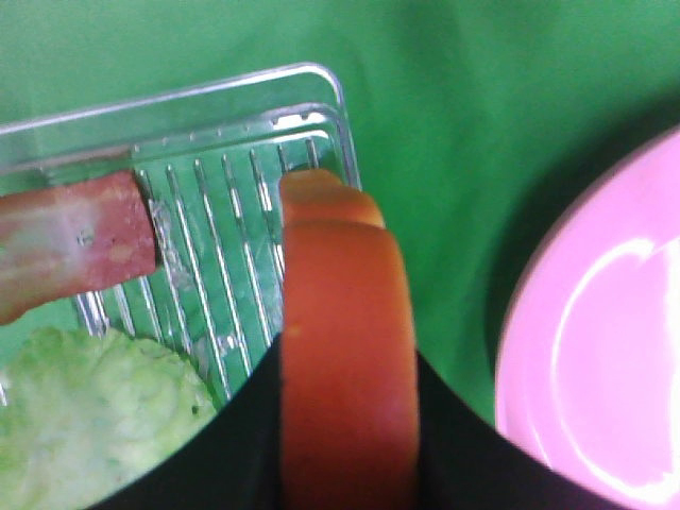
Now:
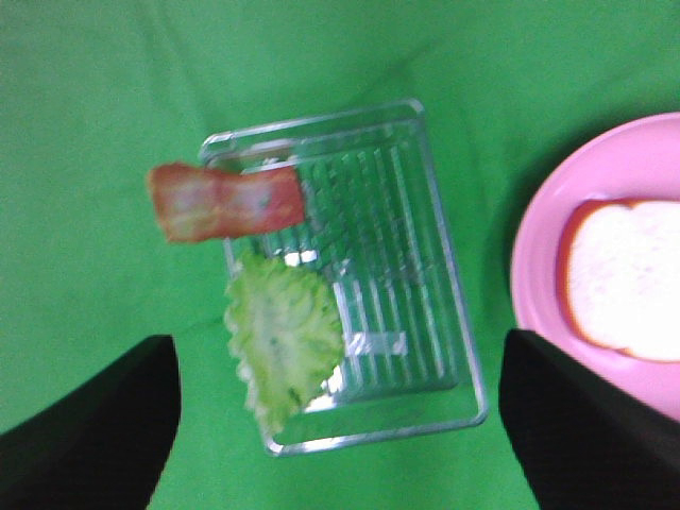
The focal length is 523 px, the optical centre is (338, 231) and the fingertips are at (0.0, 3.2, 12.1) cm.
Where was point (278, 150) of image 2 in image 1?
[107, 152]
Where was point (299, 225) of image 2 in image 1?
[148, 277]
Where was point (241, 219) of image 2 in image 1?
[38, 273]
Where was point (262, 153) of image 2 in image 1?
[80, 158]
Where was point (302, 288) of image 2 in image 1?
[159, 377]
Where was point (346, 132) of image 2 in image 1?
[224, 117]
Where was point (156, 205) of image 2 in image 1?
out of view
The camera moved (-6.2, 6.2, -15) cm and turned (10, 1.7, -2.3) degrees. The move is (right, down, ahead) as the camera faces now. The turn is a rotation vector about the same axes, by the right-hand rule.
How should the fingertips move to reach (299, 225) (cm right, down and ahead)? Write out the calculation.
In image 1: (148, 277)
Lens distortion: small
Without the rotation = (148, 277) rotated by (-10, -1.7, 2.3) degrees = (120, 364)
Disparity in x = 120 - 299 = -179 px
Pixels from centre = 120 - 338 = -218 px
Depth = (focal length * move right - pixels from centre * move ahead) / disparity = (523 * (-6.2) - (-218) * (-15)) / (-179) = (-3242.6 - 3270) / (-179) = -6512.6 / (-179) = 36.4 cm
Right of the camera = (x - centre x) * depth / focal length = (299 - 338) * 36.4 / 523 = -2.7 cm
Down from the camera = (y - centre y) * depth / focal length = (225 - 231) * 36.4 / 523 = -0.4 cm
From the fingertips = (right, down, depth) - fingertips = (-2.7, -0.4, 36.4) - (0.0, 3.2, 12.1) = (-2.7, -3.6, 24.3) cm
Between the fingers? no
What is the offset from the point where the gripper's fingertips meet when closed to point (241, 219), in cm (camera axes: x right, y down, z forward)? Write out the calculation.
In image 1: (38, 273)
Lens distortion: small
Without the rotation = (38, 273) rotated by (-10, -1.7, 2.3) degrees = (5, 356)
Disparity in x = 5 - 241 = -236 px
Pixels from centre = 5 - 338 = -333 px
Depth = (focal length * move right - pixels from centre * move ahead) / disparity = (523 * (-6.2) - (-333) * (-15)) / (-236) = (-3242.6 - 4995) / (-236) = -8237.6 / (-236) = 34.9 cm
Right of the camera = (x - centre x) * depth / focal length = (241 - 338) * 34.9 / 523 = -6.5 cm
Down from the camera = (y - centre y) * depth / focal length = (219 - 231) * 34.9 / 523 = -0.8 cm
From the fingertips = (right, down, depth) - fingertips = (-6.5, -0.8, 34.9) - (0.0, 3.2, 12.1) = (-6.5, -4.0, 22.8) cm
Between the fingers? no
